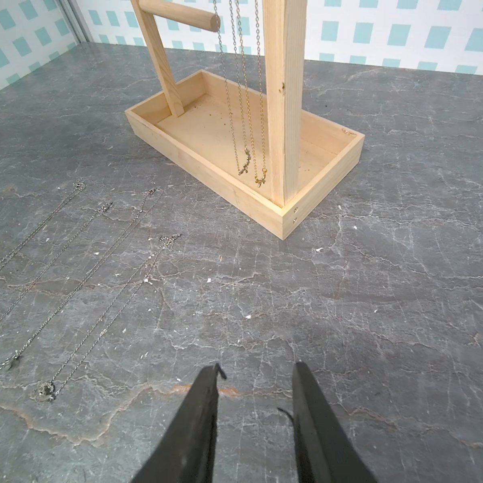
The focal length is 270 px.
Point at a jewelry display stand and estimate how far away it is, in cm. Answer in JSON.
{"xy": [180, 121], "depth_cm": 43.8}
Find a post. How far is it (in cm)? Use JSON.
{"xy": [288, 61], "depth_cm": 18.2}
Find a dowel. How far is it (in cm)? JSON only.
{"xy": [202, 19], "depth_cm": 28.3}
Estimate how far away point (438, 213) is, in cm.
29.1
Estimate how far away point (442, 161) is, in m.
0.34
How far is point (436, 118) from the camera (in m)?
0.39
